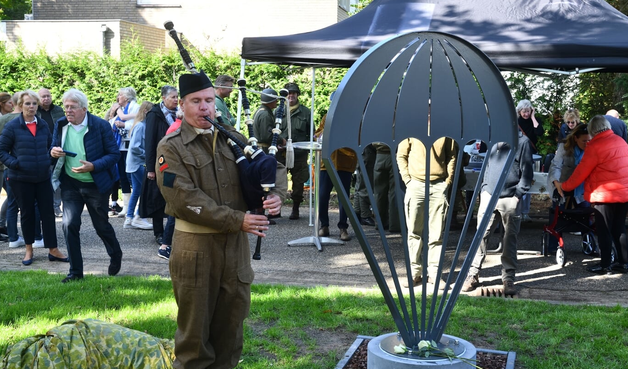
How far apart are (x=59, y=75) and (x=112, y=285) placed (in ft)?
37.5

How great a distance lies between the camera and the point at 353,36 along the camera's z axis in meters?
7.27

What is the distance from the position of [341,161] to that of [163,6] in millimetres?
13481

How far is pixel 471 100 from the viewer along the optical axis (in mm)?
4314

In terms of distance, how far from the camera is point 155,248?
867cm

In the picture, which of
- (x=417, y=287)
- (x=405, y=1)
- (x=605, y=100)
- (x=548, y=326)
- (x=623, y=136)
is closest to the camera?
(x=548, y=326)

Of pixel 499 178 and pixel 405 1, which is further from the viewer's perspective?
pixel 405 1

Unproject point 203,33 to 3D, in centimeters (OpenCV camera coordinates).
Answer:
(-323, -444, 1905)

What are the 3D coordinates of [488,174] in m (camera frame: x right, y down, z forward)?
(1.78, -0.10, 6.59)

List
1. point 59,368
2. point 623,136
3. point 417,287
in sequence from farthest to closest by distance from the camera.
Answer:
point 623,136 → point 417,287 → point 59,368

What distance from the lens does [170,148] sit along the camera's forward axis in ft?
11.8

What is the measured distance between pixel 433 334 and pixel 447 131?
4.45 ft

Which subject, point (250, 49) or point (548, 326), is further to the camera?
point (250, 49)

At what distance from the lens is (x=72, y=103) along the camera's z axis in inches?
258

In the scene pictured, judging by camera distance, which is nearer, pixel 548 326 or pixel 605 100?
pixel 548 326

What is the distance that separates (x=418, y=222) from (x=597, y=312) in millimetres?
1857

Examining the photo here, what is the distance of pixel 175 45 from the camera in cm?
1767

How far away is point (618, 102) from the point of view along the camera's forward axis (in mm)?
12606

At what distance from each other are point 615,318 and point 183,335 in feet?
12.6

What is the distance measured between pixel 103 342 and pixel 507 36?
504 centimetres

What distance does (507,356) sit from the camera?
4.62m

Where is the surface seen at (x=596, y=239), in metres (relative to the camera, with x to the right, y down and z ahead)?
(3.86, 0.76, 8.86)

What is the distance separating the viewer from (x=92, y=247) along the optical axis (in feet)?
29.0
